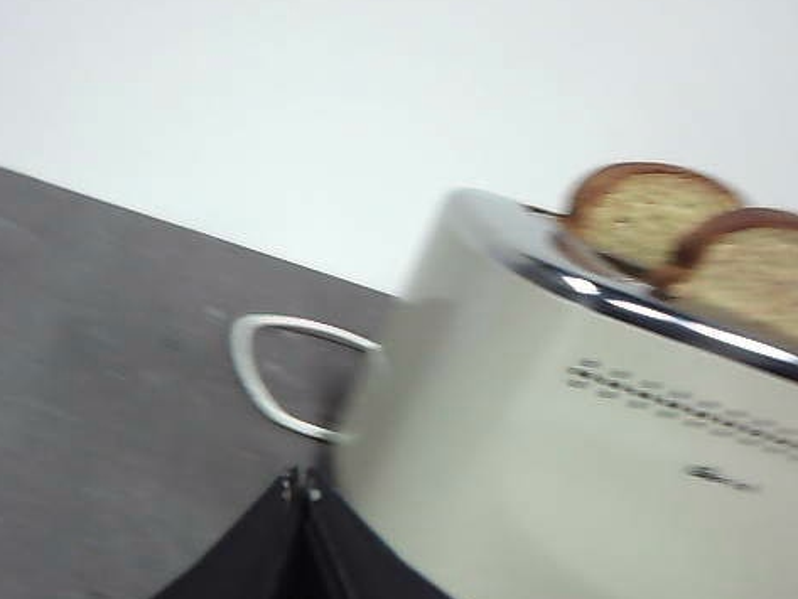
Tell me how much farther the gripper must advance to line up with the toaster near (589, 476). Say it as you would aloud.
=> Eighteen centimetres.
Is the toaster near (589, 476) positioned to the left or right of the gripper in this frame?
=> Right.
